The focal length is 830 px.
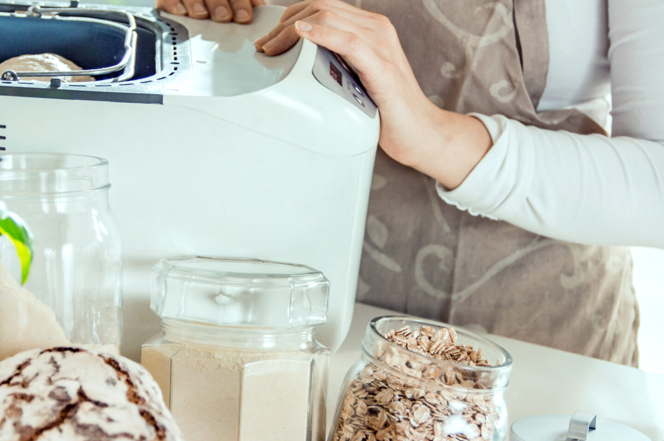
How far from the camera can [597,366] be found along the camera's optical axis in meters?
0.92

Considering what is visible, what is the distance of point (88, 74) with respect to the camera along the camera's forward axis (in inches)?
26.8

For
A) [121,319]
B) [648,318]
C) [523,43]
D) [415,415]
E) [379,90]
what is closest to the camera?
[415,415]

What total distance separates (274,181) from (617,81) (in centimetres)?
47

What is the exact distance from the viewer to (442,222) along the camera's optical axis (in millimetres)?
1048

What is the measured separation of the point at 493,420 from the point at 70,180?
0.35 meters

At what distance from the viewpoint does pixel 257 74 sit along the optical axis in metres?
0.73

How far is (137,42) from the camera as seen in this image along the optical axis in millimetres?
851

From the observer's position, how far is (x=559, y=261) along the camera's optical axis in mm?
1050

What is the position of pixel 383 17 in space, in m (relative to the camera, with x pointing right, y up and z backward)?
(0.05, 0.21, -0.85)

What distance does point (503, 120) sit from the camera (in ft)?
2.93

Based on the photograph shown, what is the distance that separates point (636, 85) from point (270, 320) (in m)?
0.52

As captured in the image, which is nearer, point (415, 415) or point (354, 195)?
point (415, 415)

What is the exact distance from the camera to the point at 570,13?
980 millimetres

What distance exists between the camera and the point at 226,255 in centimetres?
71

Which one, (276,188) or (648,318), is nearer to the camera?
(276,188)

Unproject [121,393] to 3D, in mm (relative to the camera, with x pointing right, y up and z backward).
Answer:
(-115, -95, -448)

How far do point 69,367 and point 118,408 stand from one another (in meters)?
0.05

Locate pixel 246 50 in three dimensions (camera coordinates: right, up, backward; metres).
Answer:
(-0.09, 0.17, -0.82)

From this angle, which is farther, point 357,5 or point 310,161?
point 357,5

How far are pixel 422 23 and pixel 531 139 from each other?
8.5 inches

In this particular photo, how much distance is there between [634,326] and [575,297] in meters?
0.18

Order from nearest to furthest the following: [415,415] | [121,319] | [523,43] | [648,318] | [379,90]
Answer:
[415,415] < [121,319] < [379,90] < [523,43] < [648,318]
